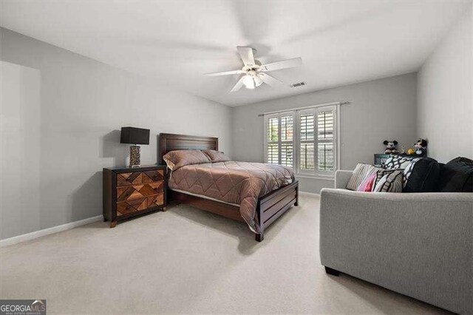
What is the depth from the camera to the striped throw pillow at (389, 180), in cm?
140.0
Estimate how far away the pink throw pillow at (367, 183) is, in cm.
174.8
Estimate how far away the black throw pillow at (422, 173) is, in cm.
132.6
